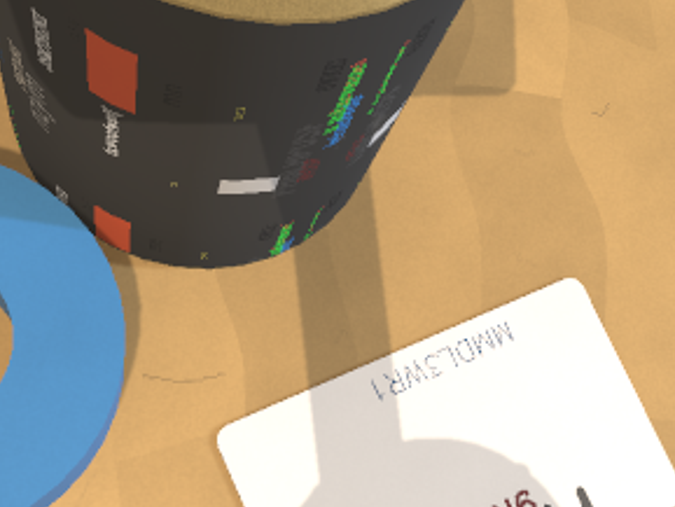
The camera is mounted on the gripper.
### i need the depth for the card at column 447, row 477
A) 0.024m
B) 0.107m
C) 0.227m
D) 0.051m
C)

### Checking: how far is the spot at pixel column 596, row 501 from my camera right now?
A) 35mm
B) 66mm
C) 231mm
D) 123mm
C)

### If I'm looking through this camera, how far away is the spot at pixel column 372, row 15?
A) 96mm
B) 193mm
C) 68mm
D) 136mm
D)

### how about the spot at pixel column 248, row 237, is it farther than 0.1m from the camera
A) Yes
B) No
A)

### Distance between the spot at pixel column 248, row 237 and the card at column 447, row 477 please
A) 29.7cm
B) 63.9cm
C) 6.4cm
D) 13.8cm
C)

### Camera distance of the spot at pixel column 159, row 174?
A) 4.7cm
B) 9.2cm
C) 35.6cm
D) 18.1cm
D)

